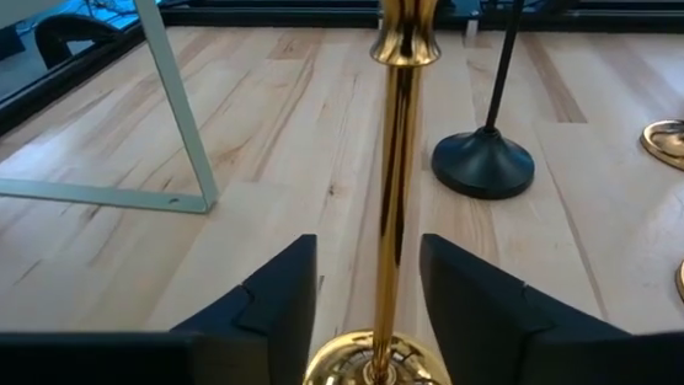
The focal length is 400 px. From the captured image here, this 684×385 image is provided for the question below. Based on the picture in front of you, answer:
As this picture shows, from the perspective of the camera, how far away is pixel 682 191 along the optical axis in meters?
0.26

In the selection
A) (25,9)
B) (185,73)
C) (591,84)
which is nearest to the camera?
(25,9)

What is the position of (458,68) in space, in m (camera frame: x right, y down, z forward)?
(0.124, -0.133, 0.425)

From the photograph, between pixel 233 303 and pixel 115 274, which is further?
pixel 115 274

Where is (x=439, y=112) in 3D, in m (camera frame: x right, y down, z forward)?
(0.086, -0.071, 0.352)

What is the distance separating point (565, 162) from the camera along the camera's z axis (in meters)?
0.29

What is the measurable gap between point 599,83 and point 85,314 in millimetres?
459

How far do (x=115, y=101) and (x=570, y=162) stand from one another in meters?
0.41

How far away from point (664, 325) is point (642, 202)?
95 mm

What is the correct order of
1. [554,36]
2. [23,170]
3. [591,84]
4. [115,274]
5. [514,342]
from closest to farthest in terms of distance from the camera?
[514,342], [115,274], [23,170], [591,84], [554,36]

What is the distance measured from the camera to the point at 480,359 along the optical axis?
0.07m

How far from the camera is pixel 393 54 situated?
0.07 metres

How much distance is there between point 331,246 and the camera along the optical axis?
23.8cm

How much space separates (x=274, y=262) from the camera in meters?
0.09

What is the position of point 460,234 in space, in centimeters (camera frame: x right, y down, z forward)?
(7.1, 2.5, 24.1)

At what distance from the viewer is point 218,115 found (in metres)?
0.36

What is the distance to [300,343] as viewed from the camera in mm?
83

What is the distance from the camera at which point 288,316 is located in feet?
0.23

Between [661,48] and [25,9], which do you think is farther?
[661,48]

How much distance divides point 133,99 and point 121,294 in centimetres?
25.2

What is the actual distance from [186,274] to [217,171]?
9.6 centimetres

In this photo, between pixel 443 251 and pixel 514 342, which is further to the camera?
pixel 443 251

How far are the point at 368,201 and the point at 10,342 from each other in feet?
0.78
